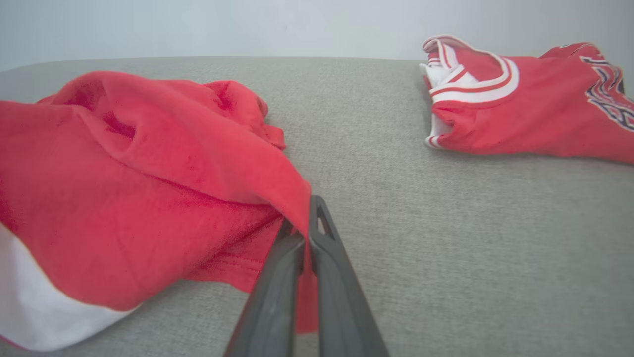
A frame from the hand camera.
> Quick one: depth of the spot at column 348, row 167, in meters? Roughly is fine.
It's about 0.17 m away.
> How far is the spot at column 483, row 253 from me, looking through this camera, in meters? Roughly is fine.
Depth: 0.13 m.
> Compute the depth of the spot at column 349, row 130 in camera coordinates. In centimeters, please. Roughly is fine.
Around 20 cm.
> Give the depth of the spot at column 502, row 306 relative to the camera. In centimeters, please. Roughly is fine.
I'd estimate 11 cm.
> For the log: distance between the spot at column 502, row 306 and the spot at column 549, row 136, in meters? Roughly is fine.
Around 0.13 m.
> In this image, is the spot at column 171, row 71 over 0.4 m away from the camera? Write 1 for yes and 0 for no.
0
